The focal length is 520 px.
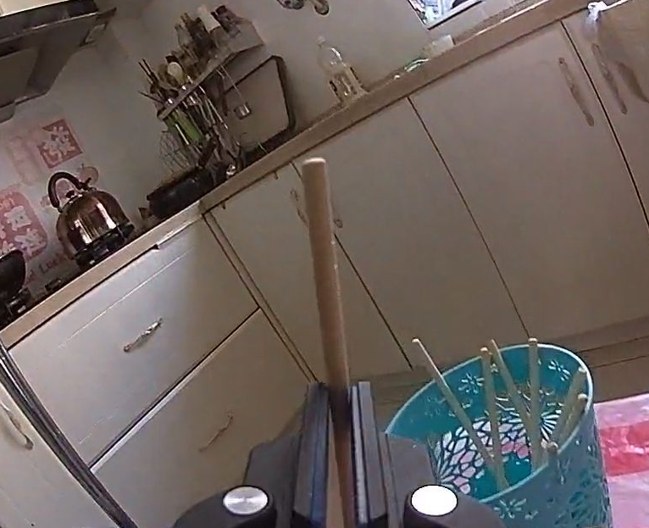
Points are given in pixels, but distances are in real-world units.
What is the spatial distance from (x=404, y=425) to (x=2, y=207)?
5.811ft

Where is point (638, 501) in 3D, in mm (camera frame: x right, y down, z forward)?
(237, 180, 313)

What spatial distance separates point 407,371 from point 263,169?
708 millimetres

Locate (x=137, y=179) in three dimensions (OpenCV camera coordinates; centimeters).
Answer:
(-76.6, -34.8, 202.5)

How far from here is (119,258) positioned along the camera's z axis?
130.2 centimetres

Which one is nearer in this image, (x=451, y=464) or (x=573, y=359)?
(x=573, y=359)

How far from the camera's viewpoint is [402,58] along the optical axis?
5.147 feet

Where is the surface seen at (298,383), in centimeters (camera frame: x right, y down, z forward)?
(-8.5, 38.6, 165.7)

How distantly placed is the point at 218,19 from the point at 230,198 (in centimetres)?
75.8

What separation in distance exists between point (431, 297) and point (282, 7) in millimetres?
1139

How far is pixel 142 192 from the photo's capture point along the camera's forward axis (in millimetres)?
2028

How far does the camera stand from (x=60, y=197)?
1.53m

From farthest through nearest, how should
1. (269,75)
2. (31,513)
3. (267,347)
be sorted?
(269,75) > (267,347) > (31,513)

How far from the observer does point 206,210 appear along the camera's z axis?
1.56 m

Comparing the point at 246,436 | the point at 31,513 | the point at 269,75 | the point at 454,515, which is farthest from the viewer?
the point at 269,75

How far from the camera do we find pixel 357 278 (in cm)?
140.0

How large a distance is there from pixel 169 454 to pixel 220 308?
1.516ft

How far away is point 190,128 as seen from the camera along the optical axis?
193.8cm

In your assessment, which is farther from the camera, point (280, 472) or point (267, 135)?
point (267, 135)

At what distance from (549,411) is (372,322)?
1.16m

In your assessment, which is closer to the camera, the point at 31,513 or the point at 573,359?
the point at 573,359

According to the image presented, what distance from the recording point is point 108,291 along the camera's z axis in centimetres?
125.6

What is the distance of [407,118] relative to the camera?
1.11m
